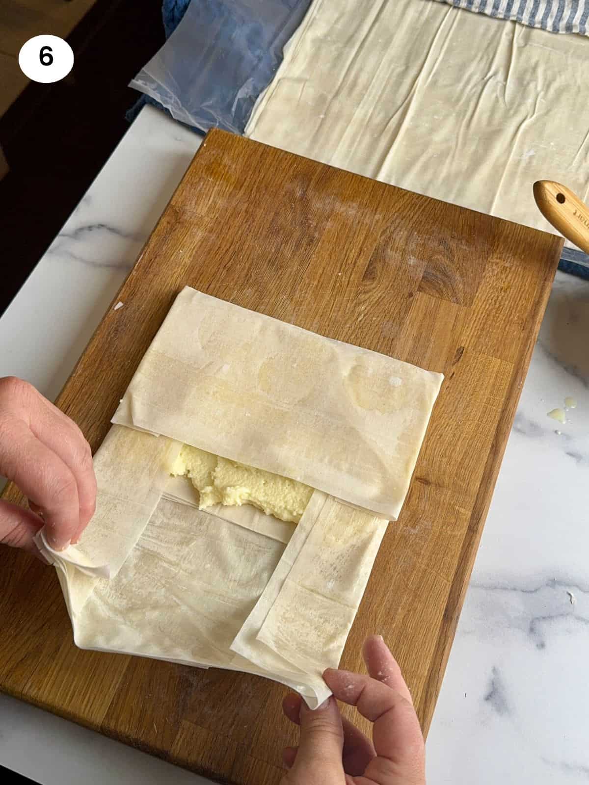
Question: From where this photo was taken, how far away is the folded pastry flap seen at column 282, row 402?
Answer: 29.7in

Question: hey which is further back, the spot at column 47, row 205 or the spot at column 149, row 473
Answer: the spot at column 47, row 205

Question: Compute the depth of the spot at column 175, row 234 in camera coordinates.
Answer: 33.0in

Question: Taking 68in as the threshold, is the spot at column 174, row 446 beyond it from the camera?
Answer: no

